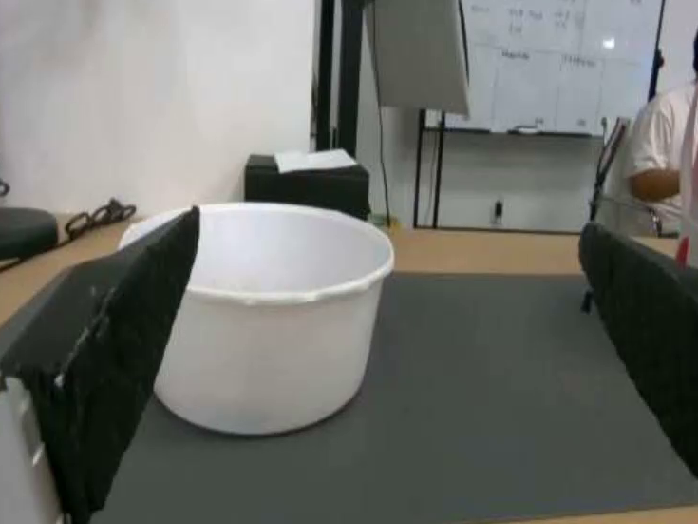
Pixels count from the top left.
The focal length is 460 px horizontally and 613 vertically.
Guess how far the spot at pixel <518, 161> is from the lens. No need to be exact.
318 cm

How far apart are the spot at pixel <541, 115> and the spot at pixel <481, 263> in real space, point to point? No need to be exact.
255 cm

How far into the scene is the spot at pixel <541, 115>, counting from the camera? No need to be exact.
294 cm

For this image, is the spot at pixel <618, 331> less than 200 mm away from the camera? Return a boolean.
true

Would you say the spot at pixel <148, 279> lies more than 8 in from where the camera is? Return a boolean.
false

